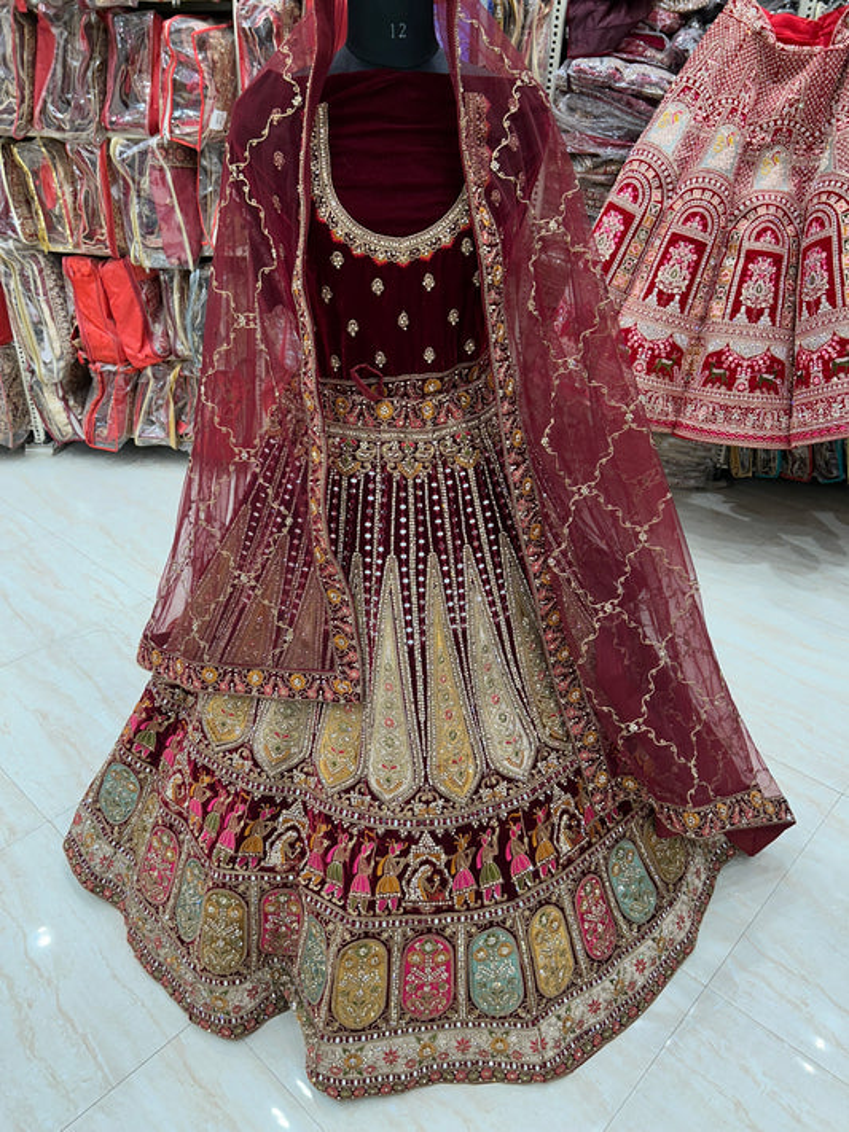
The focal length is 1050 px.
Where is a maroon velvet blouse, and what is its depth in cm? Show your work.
Position in the image: (391, 233)
Edges: (381, 395), (384, 70)
Size in pixels = sqrt((384 - 381)^2 + (395 - 70)^2) = 325 px
Actual size: about 41.0 cm
Depth = focal length * actual size / size in pixels = 1050 * 41.0 / 325 = 132.5 cm
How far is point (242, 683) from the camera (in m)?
1.490
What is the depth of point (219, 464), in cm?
149.0
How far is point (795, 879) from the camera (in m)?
1.757
